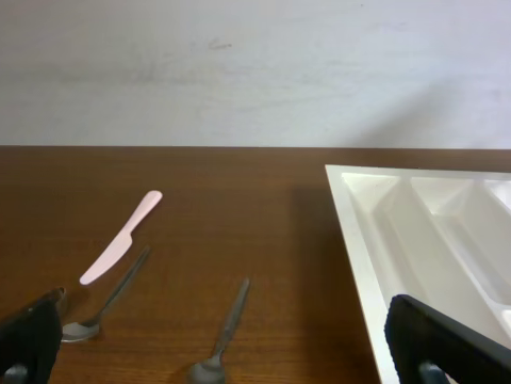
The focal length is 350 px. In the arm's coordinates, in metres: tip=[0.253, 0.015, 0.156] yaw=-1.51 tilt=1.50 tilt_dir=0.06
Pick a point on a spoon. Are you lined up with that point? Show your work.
Spoon: pixel (211, 367)
Going straight down, the gripper lands: below the picture
Gap right in the picture ~ -0.011 m
Gap up in the picture ~ 0.092 m
Picture right, in the arm's axes = (cos(yaw), sin(yaw)) = (cos(-1.51), sin(-1.51)) = (0.061, -0.998)
Picture up, in the arm's axes = (-sin(yaw), cos(yaw)) = (0.998, 0.061)
Move = gap right * picture right + gap up * picture up = -0.011 * (0.061, -0.998) + 0.092 * (0.998, 0.061) = (0.091, 0.017) m
Goal = tip + move = (0.253, 0.015) + (0.091, 0.017) = (0.344, 0.032) m
Length of the move = sqrt(0.091**2 + 0.017**2) = 0.093 m
Lined up (within 0.02 m)? 0.093 >= 0.02, so no
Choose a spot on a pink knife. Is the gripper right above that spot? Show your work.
Pink knife: pixel (121, 243)
Going straight down, the gripper lands: below the picture
Gap right in the picture ~ -0.115 m
Gap up in the picture ~ 0.235 m
Picture right, in the arm's axes = (cos(yaw), sin(yaw)) = (cos(-1.51), sin(-1.51)) = (0.061, -0.998)
Picture up, in the arm's axes = (-sin(yaw), cos(yaw)) = (0.998, 0.061)
Move = gap right * picture right + gap up * picture up = -0.115 * (0.061, -0.998) + 0.235 * (0.998, 0.061) = (0.228, 0.129) m
Goal = tip + move = (0.253, 0.015) + (0.228, 0.129) = (0.481, 0.144) m
Length of the move = sqrt(0.228**2 + 0.129**2) = 0.262 m
Lined up (within 0.02 m)? 0.262 >= 0.02, so no
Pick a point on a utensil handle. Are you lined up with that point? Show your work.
Utensil handle: pixel (152, 197)
Going straight down, the gripper lands: below the picture
Gap right in the picture ~ -0.097 m
Gap up in the picture ~ 0.327 m
Picture right, in the arm's axes = (cos(yaw), sin(yaw)) = (cos(-1.51), sin(-1.51)) = (0.061, -0.998)
Picture up, in the arm's axes = (-sin(yaw), cos(yaw)) = (0.998, 0.061)
Move = gap right * picture right + gap up * picture up = -0.097 * (0.061, -0.998) + 0.327 * (0.998, 0.061) = (0.320, 0.117) m
Goal = tip + move = (0.253, 0.015) + (0.320, 0.117) = (0.573, 0.132) m
Length of the move = sqrt(0.320**2 + 0.117**2) = 0.341 m
Lined up (within 0.02 m)? 0.341 >= 0.02, so no
